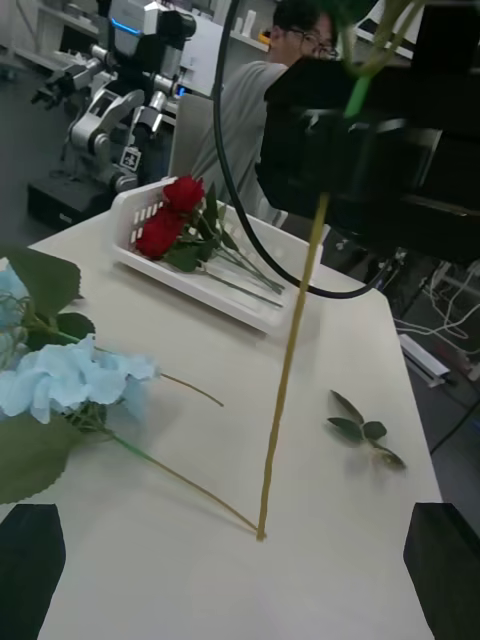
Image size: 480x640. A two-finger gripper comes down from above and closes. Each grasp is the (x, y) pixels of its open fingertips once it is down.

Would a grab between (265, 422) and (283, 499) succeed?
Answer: Yes

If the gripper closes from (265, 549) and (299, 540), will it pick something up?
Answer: No

